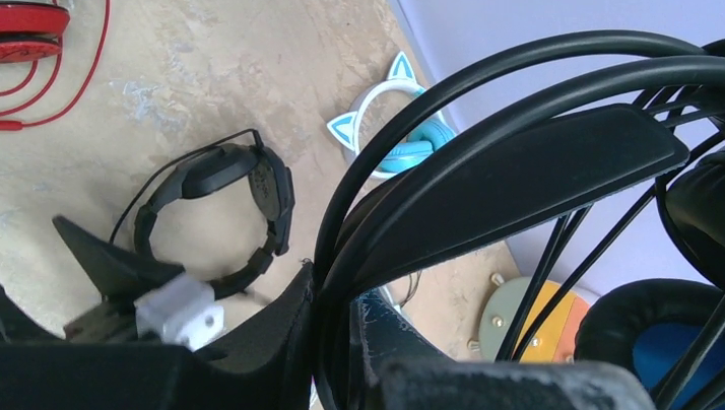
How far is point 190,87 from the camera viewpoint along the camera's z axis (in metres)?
0.464

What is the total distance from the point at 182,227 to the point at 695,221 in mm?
467

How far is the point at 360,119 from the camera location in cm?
58.1

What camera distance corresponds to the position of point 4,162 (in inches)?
14.89

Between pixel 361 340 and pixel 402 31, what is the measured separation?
0.623 metres

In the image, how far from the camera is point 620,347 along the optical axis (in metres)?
0.192

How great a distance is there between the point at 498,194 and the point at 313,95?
1.593 feet

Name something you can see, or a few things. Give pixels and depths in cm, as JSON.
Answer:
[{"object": "black headset", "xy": [536, 172], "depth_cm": 11.1}]

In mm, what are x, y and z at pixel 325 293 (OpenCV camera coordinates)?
(-10, 23, 115)

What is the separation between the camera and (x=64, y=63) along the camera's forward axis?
0.389 metres

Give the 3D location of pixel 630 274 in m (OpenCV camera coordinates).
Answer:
(0.488, 0.126, 0.789)

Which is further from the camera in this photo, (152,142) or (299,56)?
(299,56)

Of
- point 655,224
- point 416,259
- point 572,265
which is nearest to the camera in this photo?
point 416,259

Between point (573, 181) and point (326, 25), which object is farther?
point (326, 25)

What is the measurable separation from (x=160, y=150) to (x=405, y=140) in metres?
0.346

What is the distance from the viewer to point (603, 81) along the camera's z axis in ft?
0.336

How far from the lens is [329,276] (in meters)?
0.115

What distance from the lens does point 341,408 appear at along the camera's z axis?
0.398 feet
